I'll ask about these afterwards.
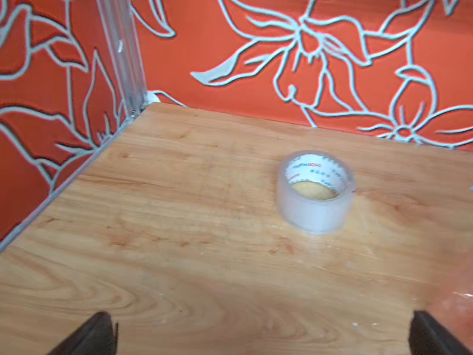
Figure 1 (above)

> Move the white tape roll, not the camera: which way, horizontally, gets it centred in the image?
Left
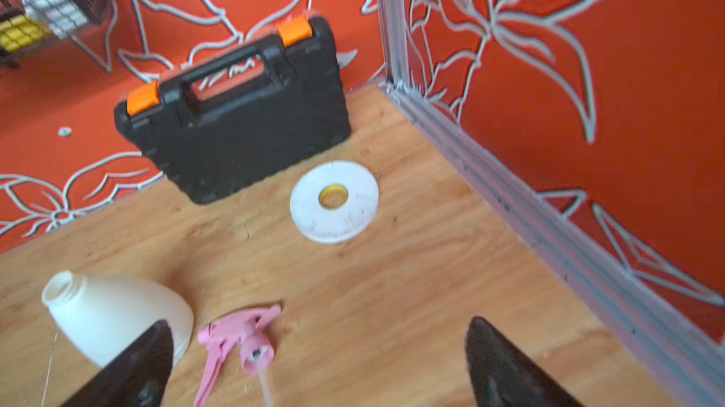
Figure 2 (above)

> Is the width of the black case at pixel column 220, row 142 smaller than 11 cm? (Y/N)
N
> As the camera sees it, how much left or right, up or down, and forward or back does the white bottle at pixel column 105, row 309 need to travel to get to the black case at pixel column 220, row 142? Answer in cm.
5.5 cm right, 14.4 cm up, 13.4 cm forward
